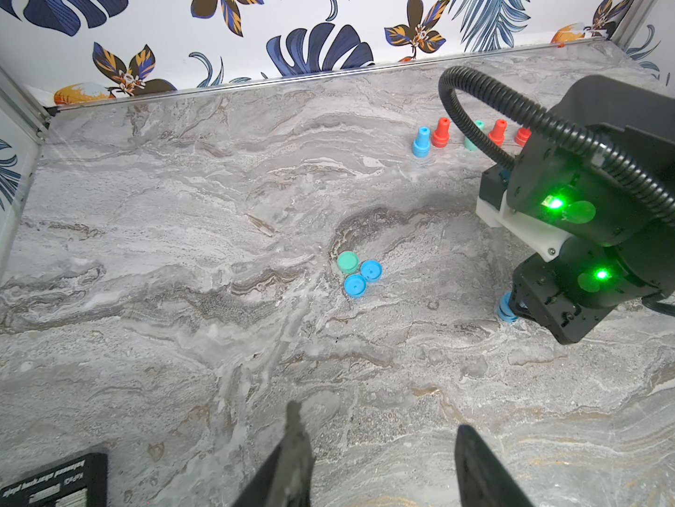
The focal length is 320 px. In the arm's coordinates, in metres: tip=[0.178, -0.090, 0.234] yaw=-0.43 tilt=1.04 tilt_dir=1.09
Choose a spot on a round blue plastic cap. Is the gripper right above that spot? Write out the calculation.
Round blue plastic cap: at (356, 286)
Spot straight below the gripper: (365, 468)
Error right in the picture ≈ -0.014 m
Error up in the picture ≈ 0.173 m
Picture right, in the arm's axes = (cos(yaw), sin(yaw)) = (cos(-0.43), sin(-0.43)) = (0.909, -0.417)
Picture up, in the arm's axes = (-sin(yaw), cos(yaw)) = (0.417, 0.909)
Move = error right × picture right + error up × picture up = -0.014 × (0.909, -0.417) + 0.173 × (0.417, 0.909) = (0.059, 0.163) m
Target = tip + move = (0.178, -0.090) + (0.059, 0.163) = (0.237, 0.073) m
Distance to move = √(0.059² + 0.163²) = 0.173 m
Lined up (within 0.02 m)? 0.173 ≥ 0.02, so no
